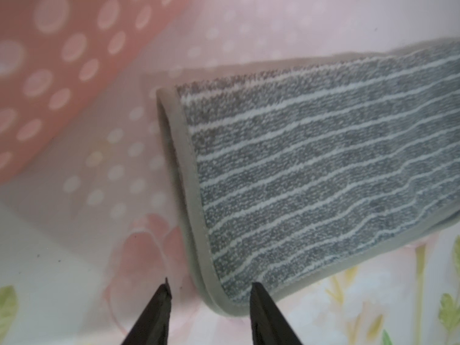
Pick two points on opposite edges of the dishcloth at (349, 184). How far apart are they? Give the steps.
Actual size ≈ 12.6 cm
Edges: (330, 63), (362, 260)
Size in the image = sqrt((362 - 330)^2 + (260 - 63)^2) = 200 px
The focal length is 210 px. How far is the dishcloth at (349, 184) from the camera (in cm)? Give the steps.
Depth = focal length * actual size / size in the image = 210 * 12.6 / 200 = 13.2 cm
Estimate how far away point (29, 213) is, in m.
0.095
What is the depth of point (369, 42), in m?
0.138
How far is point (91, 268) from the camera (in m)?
0.103
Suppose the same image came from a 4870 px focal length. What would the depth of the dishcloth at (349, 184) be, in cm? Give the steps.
Depth = focal length * actual size / size in the image = 4870 * 12.6 / 200 = 306.8 cm
